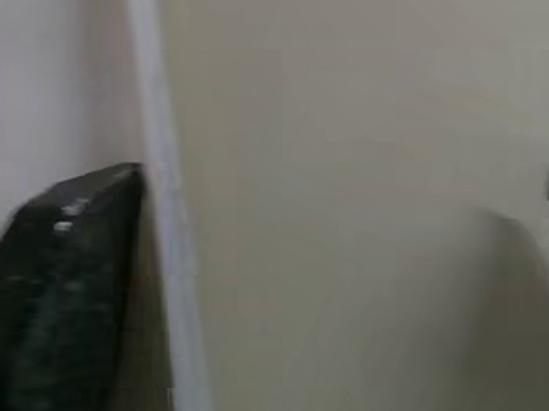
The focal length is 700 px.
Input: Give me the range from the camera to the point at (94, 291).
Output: 8 cm.
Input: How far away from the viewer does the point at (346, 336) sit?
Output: 10 cm.
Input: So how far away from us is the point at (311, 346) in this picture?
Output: 9 cm.
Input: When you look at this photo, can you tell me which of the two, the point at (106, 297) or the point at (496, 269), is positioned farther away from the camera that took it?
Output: The point at (496, 269).
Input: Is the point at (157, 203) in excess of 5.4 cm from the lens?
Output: Yes.
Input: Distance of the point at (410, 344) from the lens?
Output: 10 cm.
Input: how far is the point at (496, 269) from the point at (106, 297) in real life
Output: 6 cm.
